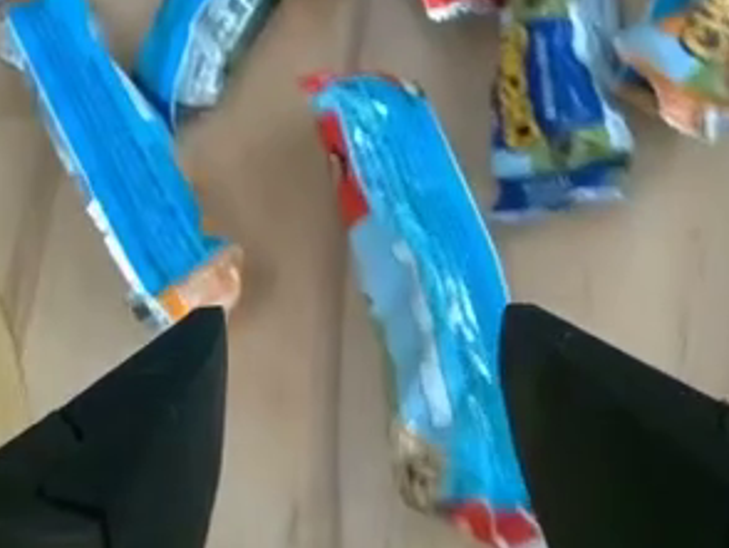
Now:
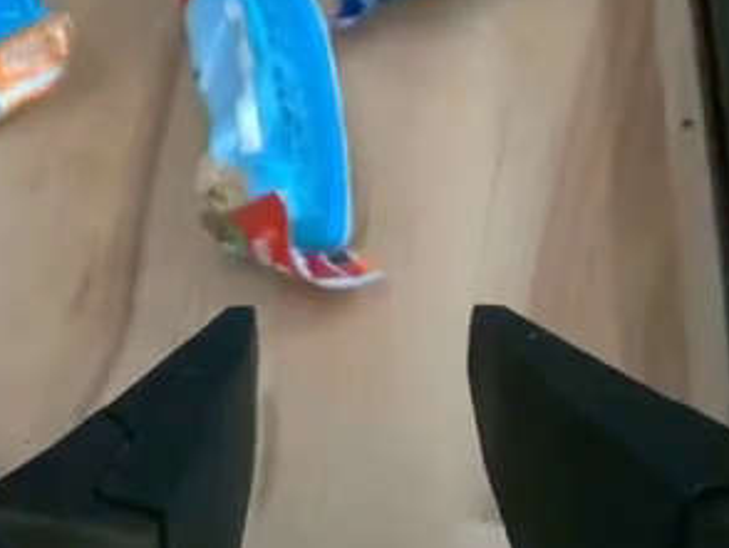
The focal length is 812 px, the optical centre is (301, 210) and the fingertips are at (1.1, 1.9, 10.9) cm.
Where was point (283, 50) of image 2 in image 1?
[459, 300]
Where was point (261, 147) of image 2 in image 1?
[452, 419]
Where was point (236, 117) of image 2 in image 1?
[423, 382]
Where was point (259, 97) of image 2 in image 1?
[443, 362]
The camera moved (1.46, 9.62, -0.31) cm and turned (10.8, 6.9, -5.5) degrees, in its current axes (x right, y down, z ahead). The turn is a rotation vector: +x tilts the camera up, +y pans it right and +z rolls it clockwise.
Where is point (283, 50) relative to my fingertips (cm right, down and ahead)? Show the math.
Same point in image 1: (459, 300)
Lens distortion: small
With the camera's turn undone = (459, 300) rotated by (-10.8, -6.9, 5.5) degrees = (347, 468)
Shift in y = 468 − 50 = 418 px
Pixels from centre = 468 − 210 = 258 px
Depth = (focal length × move down − pixels from centre × move ahead) / shift = (812 × 9.62 − 258 × (-0.31)) / 418 = (7811.44 − (-79.98)) / 418 = 7891.42 / 418 = 18.9 cm
Right of the camera = (x − centre x) × depth / focal length = (283 − 301) × 18.9 / 812 = -0.4 cm
Down from the camera = (y − centre y) × depth / focal length = (50 − 210) × 18.9 / 812 = -3.7 cm
Offset = (right, down, depth) − fingertips = (-0.4, -3.7, 18.9) − (1.1, 1.9, 10.9) = (-1.5, -5.6, 8.0) cm
Would closing now pinch that exact spot? no
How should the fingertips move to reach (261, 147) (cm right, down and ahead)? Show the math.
Same point in image 1: (452, 419)
Lens distortion: small
With the camera's turn undone = (452, 419) rotated by (-10.8, -6.9, 5.5) degrees = (330, 598)
Shift in y = 598 − 147 = 451 px
Pixels from centre = 598 − 210 = 388 px
Depth = (focal length × move down − pixels from centre × move ahead) / shift = (812 × 9.62 − 388 × (-0.31)) / 451 = (7811.44 − (-120.28)) / 451 = 7931.72 / 451 = 17.6 cm
Right of the camera = (x − centre x) × depth / focal length = (261 − 301) × 17.6 / 812 = -0.9 cm
Down from the camera = (y − centre y) × depth / focal length = (147 − 210) × 17.6 / 812 = -1.4 cm
Offset = (right, down, depth) − fingertips = (-0.9, -1.4, 17.6) − (1.1, 1.9, 10.9) = (-2.0, -3.3, 6.7) cm
Would closing now pinch that exact spot? no
